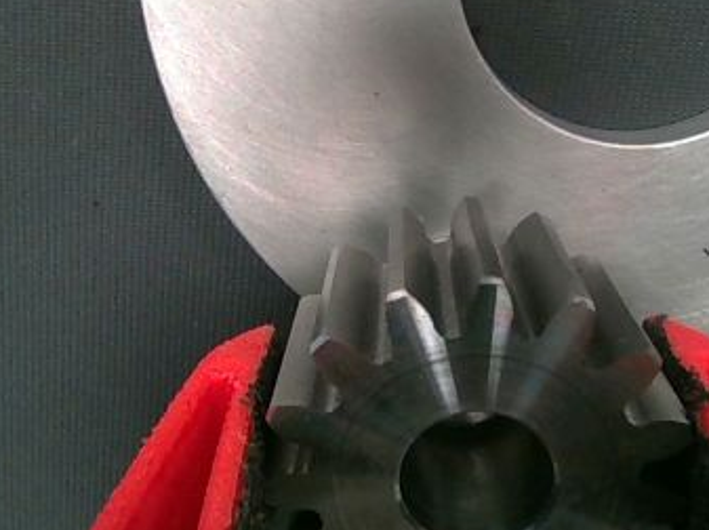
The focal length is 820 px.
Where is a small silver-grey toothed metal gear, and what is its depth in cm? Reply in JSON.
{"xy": [474, 404], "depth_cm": 7.7}
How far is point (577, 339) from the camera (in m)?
0.076
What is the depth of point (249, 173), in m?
0.111
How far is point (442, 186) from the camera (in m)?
0.111
